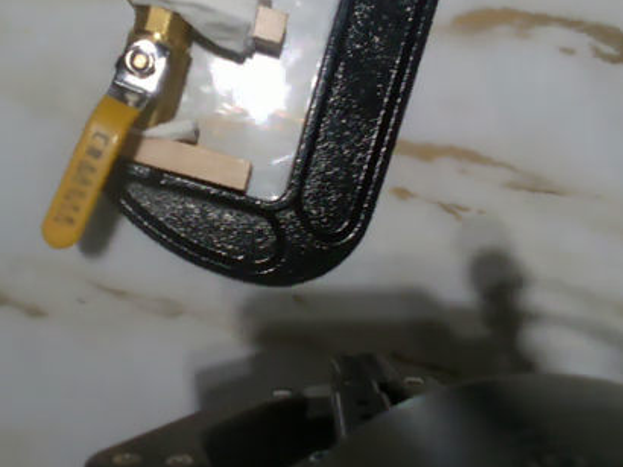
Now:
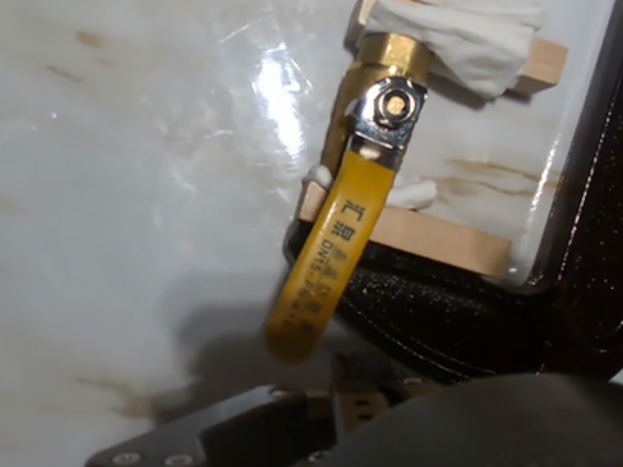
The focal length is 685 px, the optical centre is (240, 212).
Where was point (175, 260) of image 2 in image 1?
[12, 186]
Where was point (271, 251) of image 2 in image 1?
hidden
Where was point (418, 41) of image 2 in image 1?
[172, 12]
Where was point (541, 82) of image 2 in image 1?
[270, 41]
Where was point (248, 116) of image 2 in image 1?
[64, 73]
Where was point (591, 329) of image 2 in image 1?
[321, 228]
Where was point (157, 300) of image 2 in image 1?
[0, 217]
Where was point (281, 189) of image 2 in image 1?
hidden
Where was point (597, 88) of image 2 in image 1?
[329, 44]
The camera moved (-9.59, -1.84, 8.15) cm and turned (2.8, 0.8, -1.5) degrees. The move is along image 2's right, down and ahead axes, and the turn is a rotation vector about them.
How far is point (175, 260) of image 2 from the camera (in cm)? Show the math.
In image 1: (12, 186)
Lens distortion: small
With the camera's turn undone = (12, 186) rotated by (-2.8, -0.8, 1.5) degrees = (2, 213)
Disparity in x = 2 - 175 = -173 px
Pixels from centre = 2 - 240 = -238 px
Depth = (focal length · move right - pixels from centre · move ahead) / disparity = (685 · (-9.59) - (-238) · 8.15) / (-173) = (-6569.15 - (-1939.7)) / (-173) = -4629.45 / (-173) = 26.8 cm
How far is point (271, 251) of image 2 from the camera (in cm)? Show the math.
In image 1: hidden, so can't triangulate
Depth by eye ≈ 27.0 cm
